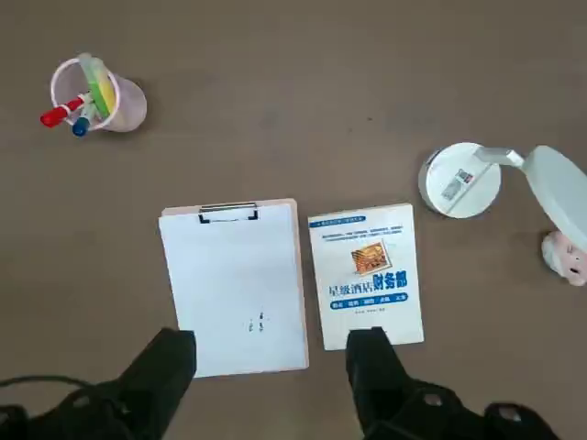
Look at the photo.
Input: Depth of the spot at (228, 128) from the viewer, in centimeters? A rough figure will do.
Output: Around 56 cm
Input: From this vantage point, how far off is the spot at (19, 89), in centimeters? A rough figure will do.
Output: Around 55 cm
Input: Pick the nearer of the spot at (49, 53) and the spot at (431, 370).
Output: The spot at (49, 53)
